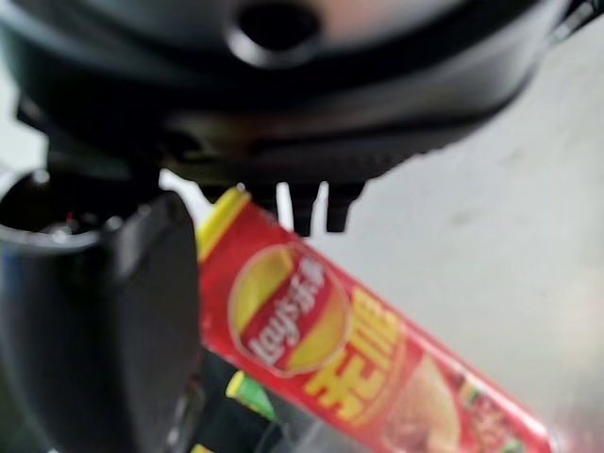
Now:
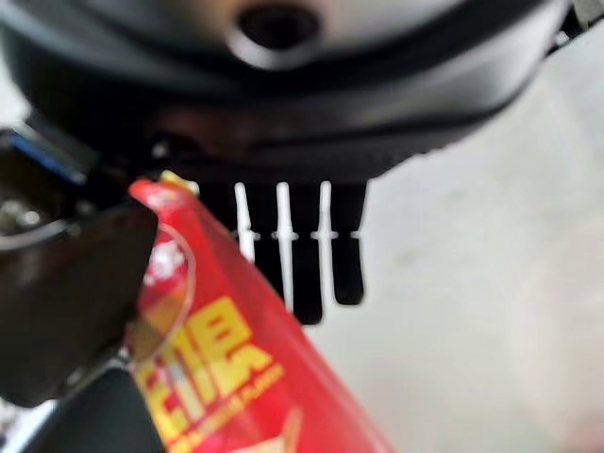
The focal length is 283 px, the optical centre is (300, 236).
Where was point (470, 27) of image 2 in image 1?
on the gripper
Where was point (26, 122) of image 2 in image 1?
on the gripper
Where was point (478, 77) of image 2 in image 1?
on the gripper
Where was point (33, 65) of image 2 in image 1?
on the gripper
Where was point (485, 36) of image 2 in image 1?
on the gripper
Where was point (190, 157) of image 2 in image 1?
on the gripper
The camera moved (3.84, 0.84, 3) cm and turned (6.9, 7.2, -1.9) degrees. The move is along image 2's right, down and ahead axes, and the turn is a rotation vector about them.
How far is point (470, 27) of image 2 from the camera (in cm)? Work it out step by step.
In image 1: it moves with the camera, so can't triangulate
Depth by eye ~ 4.5 cm
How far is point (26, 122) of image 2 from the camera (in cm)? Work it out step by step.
In image 1: it moves with the camera, so can't triangulate
Depth by eye ~ 5.5 cm
